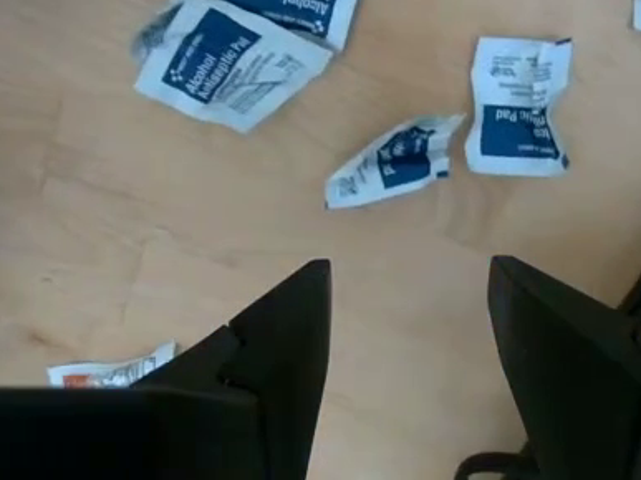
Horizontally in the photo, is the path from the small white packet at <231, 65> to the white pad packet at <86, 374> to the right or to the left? left
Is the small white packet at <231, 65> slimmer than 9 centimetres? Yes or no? yes
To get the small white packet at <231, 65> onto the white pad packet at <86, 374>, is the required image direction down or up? down
